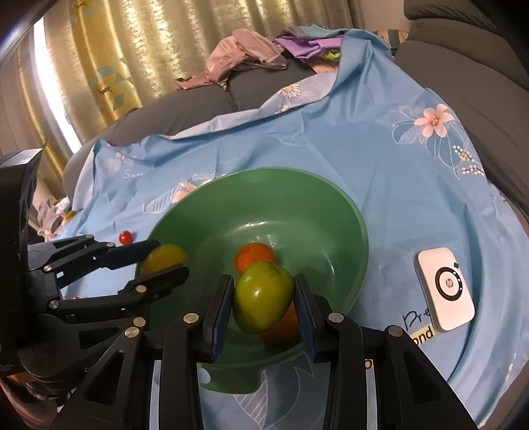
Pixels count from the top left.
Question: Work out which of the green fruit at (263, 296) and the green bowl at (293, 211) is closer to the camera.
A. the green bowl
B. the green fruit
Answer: B

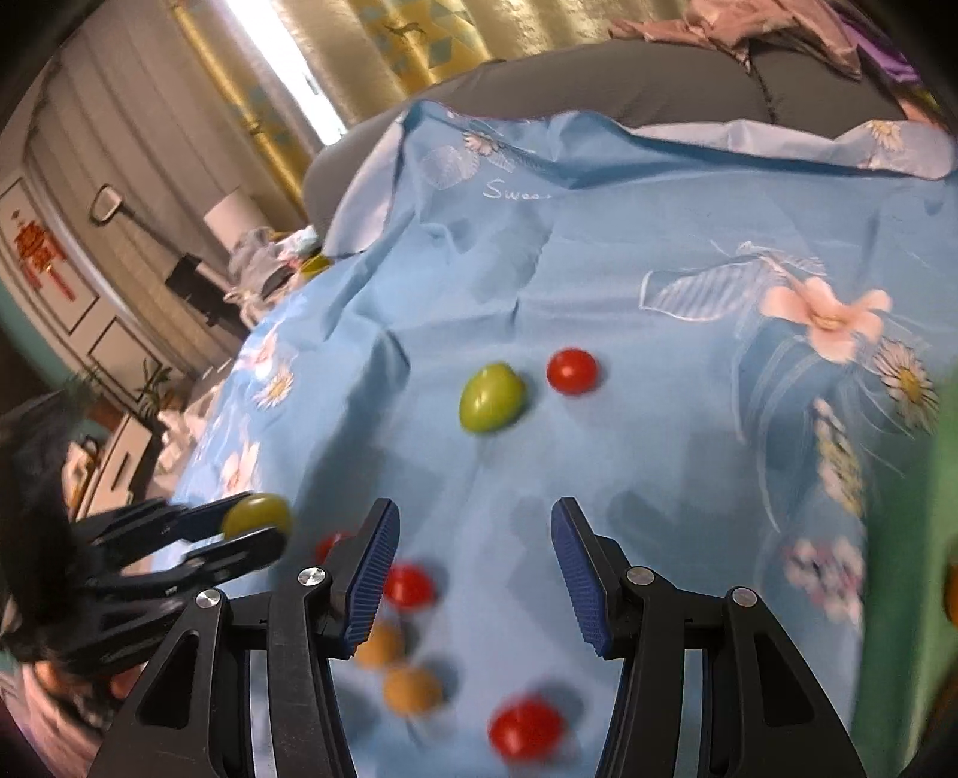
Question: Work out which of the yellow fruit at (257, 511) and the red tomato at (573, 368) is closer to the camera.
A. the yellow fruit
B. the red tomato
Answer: A

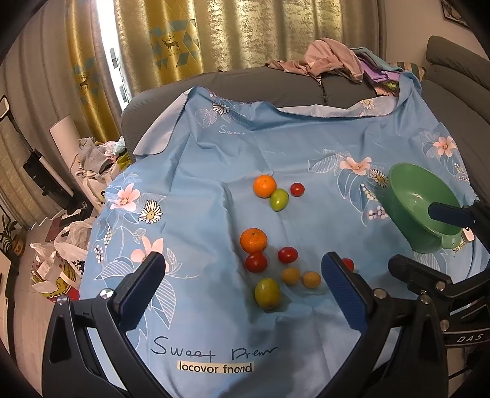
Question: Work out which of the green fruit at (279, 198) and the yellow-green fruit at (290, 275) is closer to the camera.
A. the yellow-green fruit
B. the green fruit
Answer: A

